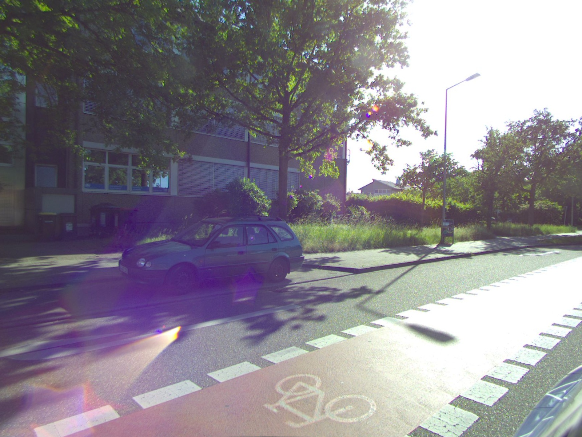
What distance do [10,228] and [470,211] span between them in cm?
3543

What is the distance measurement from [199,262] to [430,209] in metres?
25.2

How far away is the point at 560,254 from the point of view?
1629 cm

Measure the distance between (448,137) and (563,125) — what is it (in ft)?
76.6

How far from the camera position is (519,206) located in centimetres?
6673

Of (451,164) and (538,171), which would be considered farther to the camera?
(538,171)

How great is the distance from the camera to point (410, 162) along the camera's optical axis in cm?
2414

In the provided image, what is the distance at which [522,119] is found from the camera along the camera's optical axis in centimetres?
4095

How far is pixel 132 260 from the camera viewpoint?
654 centimetres

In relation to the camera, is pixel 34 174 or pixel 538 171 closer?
pixel 34 174

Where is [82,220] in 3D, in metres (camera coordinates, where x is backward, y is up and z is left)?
(-17.24, -0.08, 10.34)

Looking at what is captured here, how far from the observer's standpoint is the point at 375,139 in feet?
58.7

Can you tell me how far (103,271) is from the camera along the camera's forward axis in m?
8.03

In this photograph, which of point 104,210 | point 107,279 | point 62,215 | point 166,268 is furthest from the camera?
point 104,210

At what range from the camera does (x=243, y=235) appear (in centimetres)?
912

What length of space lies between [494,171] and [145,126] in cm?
3109

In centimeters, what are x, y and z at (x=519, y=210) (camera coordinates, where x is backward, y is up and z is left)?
(-5754, 120, -3478)

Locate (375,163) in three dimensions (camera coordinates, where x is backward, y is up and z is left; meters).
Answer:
(-18.38, 2.64, -4.19)

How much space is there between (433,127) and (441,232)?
7.48 meters

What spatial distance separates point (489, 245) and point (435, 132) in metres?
6.64

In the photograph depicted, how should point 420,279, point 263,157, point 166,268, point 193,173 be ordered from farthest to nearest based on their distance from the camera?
1. point 263,157
2. point 193,173
3. point 420,279
4. point 166,268

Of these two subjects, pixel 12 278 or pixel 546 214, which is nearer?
pixel 12 278

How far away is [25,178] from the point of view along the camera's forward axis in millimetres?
15898
